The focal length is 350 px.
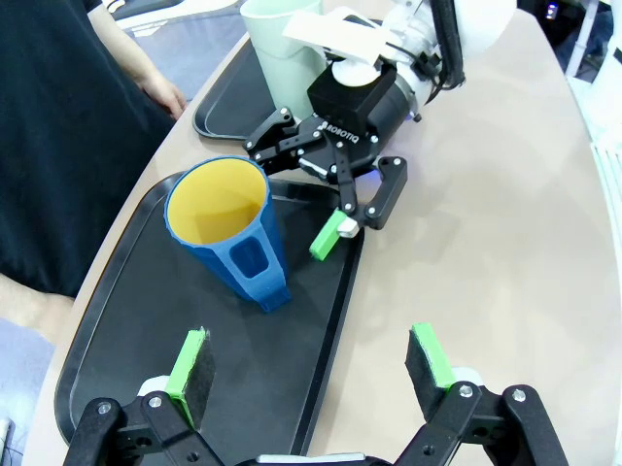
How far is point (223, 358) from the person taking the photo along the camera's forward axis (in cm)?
29.5

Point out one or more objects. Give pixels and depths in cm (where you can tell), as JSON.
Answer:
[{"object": "pale mint tumbler", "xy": [281, 53], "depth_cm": 33.3}, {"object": "mug", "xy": [233, 233]}]

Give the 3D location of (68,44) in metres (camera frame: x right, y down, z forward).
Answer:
(-0.305, -0.247, 0.318)

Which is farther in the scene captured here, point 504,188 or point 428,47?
point 504,188

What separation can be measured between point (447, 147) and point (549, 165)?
137mm

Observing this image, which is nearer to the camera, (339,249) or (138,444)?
(138,444)

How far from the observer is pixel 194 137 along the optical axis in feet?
1.498

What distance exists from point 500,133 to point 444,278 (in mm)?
223

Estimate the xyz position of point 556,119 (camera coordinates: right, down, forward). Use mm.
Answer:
(352, -172, 395)

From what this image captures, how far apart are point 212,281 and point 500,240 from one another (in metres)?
0.291

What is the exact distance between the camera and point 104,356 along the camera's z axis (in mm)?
307

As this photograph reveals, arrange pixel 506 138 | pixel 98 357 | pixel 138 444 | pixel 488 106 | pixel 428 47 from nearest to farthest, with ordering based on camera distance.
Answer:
pixel 138 444 → pixel 428 47 → pixel 98 357 → pixel 506 138 → pixel 488 106

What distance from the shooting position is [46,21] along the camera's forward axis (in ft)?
0.896

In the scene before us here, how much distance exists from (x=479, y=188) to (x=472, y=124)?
10.6 centimetres

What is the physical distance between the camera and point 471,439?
8.7 cm

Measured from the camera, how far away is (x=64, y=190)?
36.0cm

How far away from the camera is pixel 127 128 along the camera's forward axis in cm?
44.9

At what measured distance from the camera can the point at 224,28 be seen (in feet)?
8.309
